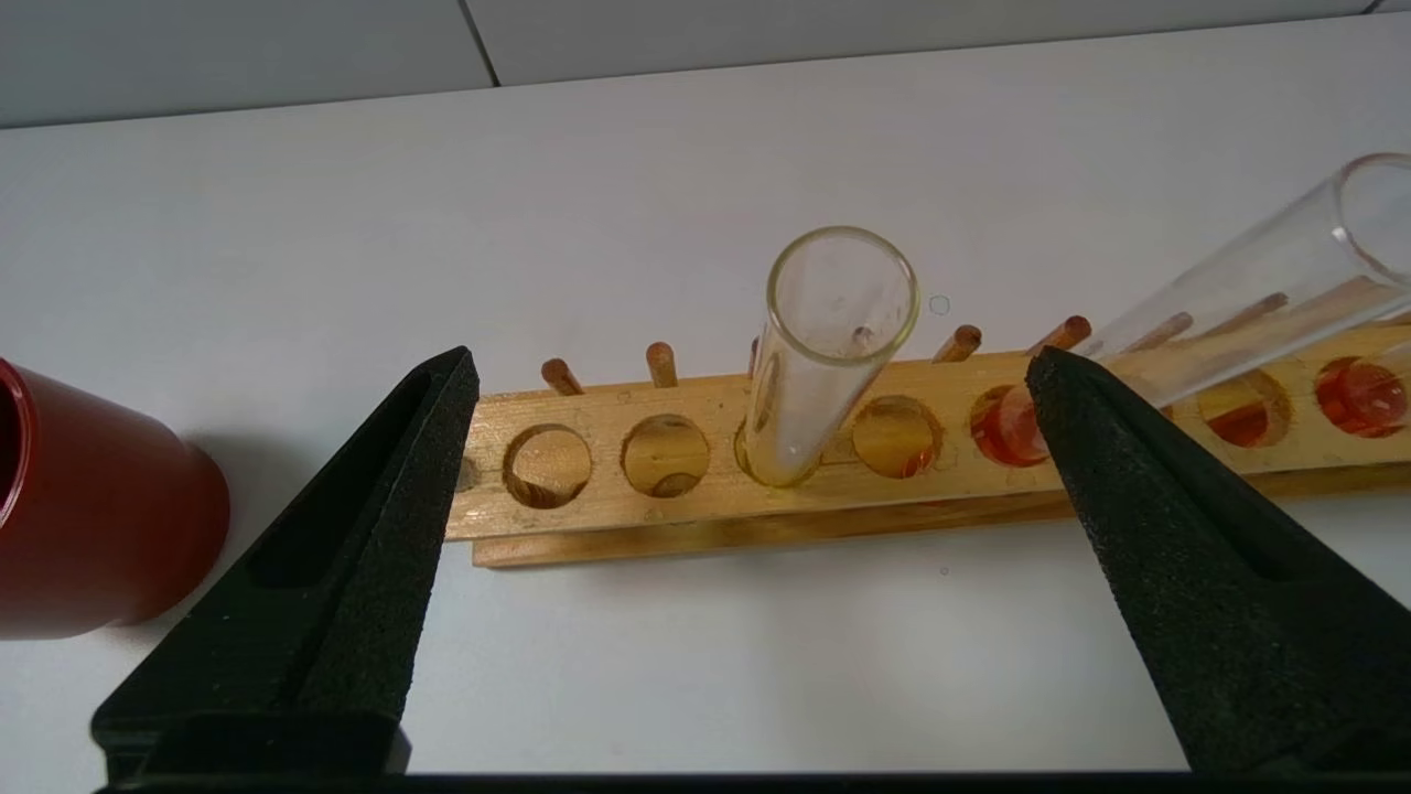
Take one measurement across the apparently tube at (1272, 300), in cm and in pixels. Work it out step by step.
Real size: about 1.9 cm
Opposite edges: (1233, 241), (1303, 346)
Size in pixels = sqrt((1303 - 1233)^2 + (346 - 241)^2) = 126 px
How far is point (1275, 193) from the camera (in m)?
0.302
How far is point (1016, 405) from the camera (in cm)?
17.6
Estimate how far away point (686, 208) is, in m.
0.308
